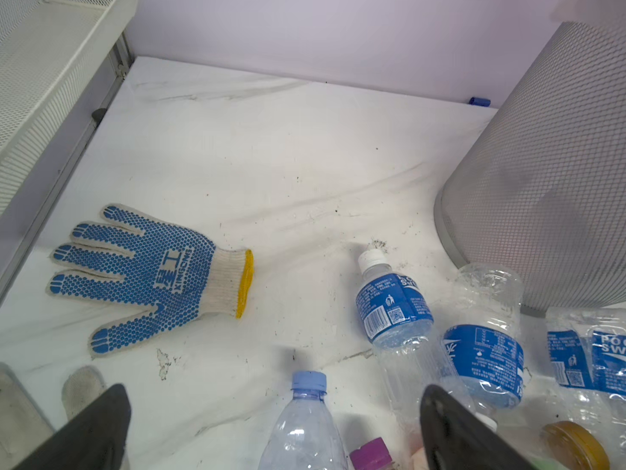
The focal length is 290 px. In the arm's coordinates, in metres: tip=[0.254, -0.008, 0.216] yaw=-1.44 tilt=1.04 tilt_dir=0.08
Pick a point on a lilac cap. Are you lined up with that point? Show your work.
Lilac cap: pixel (310, 380)
Where the gripper would land if it went straight down: (256, 424)
Offset right in the image ~ 0.044 m
Offset up in the image ~ 0.028 m
Image right, in the arm's axes = (cos(yaw), sin(yaw)) = (cos(-1.44), sin(-1.44)) = (0.130, -0.991)
Image up, in the arm's axes = (-sin(yaw), cos(yaw)) = (0.991, 0.130)
Move = offset right * image right + offset up * image up = 0.044 * (0.130, -0.991) + 0.028 * (0.991, 0.130) = (0.033, -0.040) m
New position = tip + move = (0.254, -0.008) + (0.033, -0.040) = (0.287, -0.048) m
Length of the move = sqrt(0.033**2 + (-0.040)**2) = 0.052 m
Lined up (within 0.02 m)? 0.052 >= 0.02, so no
